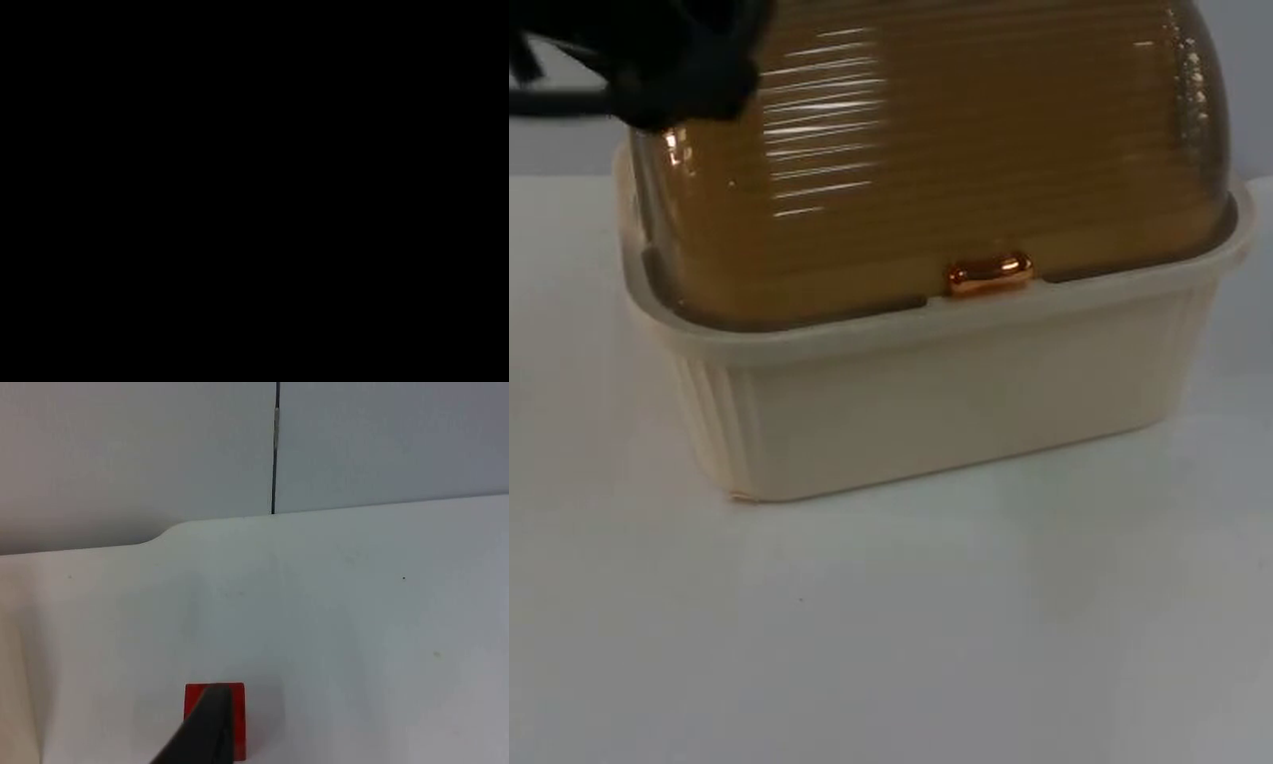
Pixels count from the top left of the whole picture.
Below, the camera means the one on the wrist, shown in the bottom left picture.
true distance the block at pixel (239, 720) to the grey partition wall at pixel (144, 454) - 10.8 in
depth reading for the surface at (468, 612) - 19.5 in
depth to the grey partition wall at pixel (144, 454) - 19.0 in
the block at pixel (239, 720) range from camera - 15.2 in
